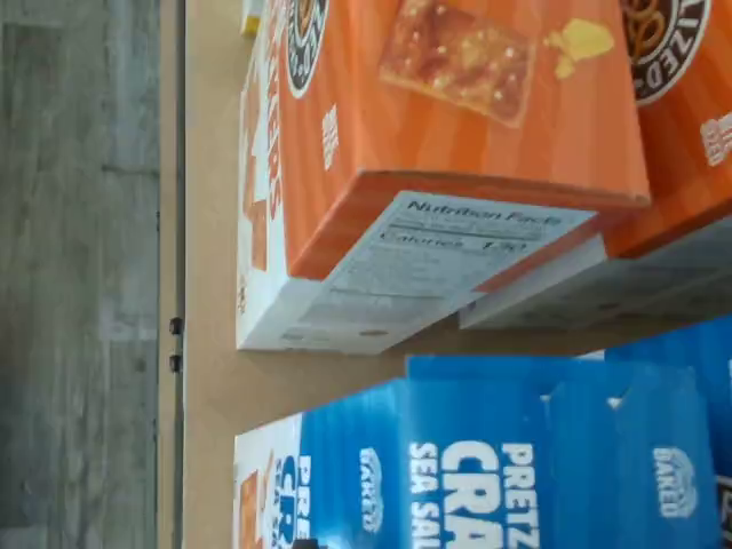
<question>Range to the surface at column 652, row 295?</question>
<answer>12.5 inches</answer>
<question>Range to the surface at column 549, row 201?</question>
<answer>6.2 inches</answer>
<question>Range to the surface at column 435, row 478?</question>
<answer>4.7 inches</answer>
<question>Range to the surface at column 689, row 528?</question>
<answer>5.5 inches</answer>
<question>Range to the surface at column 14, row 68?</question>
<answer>41.7 inches</answer>
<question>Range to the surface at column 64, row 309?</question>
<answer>39.0 inches</answer>
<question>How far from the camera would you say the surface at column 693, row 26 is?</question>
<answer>8.3 inches</answer>
